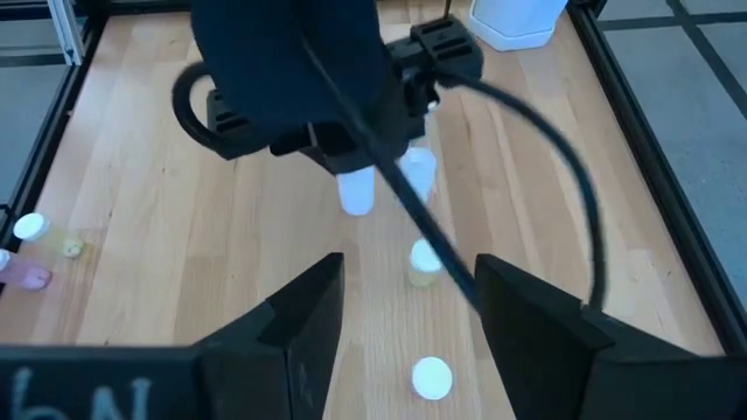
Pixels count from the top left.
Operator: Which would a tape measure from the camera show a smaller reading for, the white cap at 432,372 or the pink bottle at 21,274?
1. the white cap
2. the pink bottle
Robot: 1
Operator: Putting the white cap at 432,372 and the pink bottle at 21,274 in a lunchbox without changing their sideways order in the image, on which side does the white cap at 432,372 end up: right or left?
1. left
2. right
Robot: 2
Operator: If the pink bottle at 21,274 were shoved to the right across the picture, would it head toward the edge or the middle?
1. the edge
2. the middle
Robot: 2
